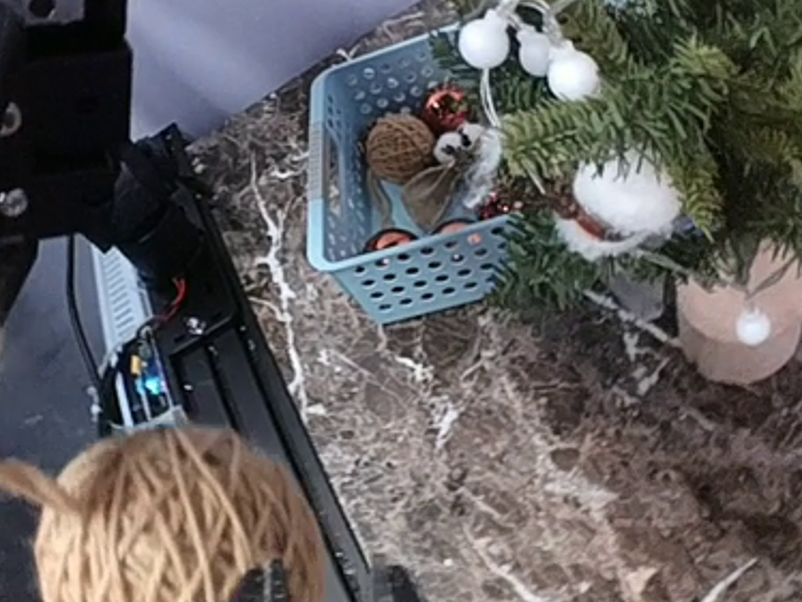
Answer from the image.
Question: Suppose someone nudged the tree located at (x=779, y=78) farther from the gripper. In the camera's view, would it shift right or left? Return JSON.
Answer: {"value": "right"}

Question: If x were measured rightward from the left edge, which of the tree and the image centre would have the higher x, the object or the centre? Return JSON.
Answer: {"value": "the object"}

